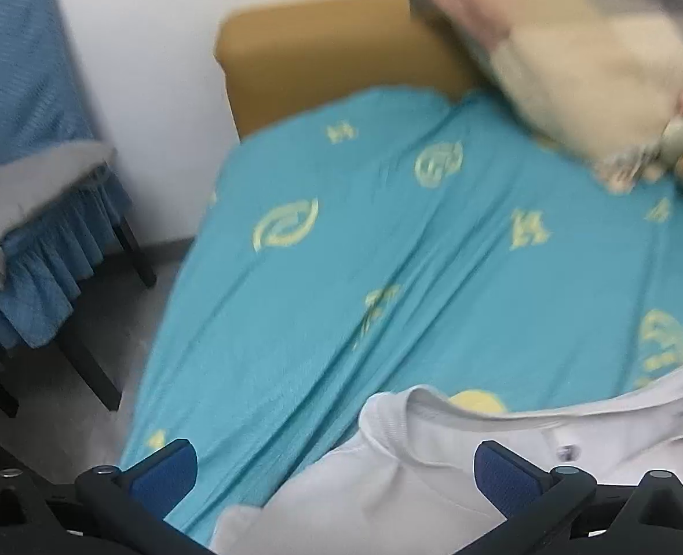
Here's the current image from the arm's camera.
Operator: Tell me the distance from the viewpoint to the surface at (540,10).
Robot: 42.4 centimeters.
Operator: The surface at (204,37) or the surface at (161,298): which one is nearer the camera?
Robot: The surface at (204,37).
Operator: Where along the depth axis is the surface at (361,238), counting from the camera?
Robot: 31.4 centimeters.
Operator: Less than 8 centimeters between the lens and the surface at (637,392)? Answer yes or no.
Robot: No.
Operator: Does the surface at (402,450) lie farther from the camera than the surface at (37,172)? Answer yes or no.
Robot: No.
